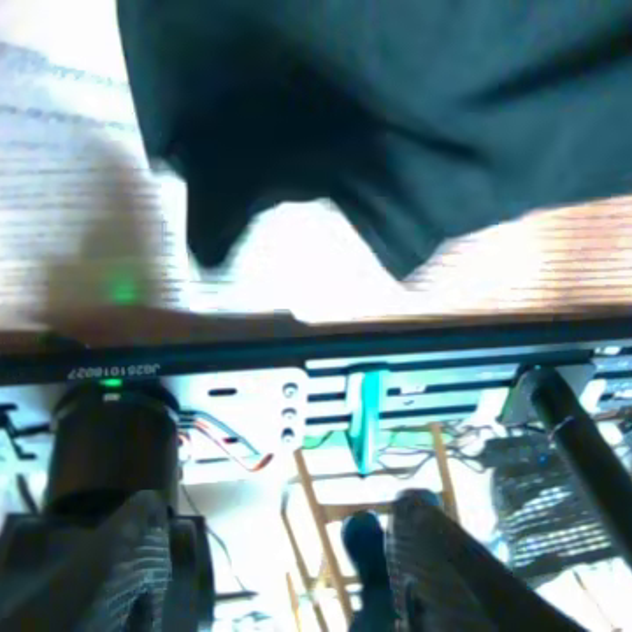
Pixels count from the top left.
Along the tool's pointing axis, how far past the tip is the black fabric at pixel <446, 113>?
185 mm

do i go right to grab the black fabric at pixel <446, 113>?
yep

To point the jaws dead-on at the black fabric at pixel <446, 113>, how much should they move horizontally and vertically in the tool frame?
72 mm right, 44 mm up

